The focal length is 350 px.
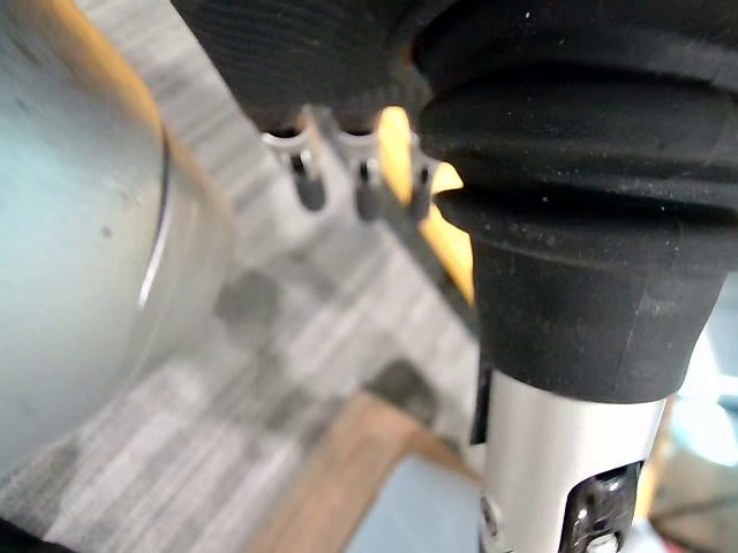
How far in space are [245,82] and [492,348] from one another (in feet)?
0.254

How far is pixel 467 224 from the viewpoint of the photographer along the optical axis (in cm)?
6.1

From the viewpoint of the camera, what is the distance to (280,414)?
0.560 metres

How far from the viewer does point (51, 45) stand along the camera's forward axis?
7.8 cm

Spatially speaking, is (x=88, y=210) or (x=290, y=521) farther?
(x=290, y=521)

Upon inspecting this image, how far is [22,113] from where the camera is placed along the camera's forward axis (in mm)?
71

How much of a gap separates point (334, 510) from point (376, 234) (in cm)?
44.5

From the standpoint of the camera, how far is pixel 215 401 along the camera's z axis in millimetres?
510

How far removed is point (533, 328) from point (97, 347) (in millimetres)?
107

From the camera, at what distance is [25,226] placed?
72mm

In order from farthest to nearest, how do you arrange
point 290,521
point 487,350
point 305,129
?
point 290,521, point 305,129, point 487,350

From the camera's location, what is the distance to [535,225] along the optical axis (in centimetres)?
5.1

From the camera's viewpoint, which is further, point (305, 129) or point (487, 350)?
point (305, 129)

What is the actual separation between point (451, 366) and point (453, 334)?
0.071 metres

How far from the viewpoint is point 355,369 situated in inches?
24.84

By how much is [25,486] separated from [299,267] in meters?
0.426

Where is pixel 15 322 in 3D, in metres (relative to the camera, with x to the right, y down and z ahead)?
(-0.079, 0.008, 0.074)

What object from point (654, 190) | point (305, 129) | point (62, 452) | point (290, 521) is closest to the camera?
point (654, 190)

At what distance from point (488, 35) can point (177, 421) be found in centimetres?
57.3

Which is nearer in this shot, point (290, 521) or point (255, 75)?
point (255, 75)

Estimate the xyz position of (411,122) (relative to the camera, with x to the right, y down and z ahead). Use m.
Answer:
(0.008, -0.045, 0.095)

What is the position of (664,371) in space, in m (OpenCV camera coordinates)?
(0.047, 0.014, 0.057)

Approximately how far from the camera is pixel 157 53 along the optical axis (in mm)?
460
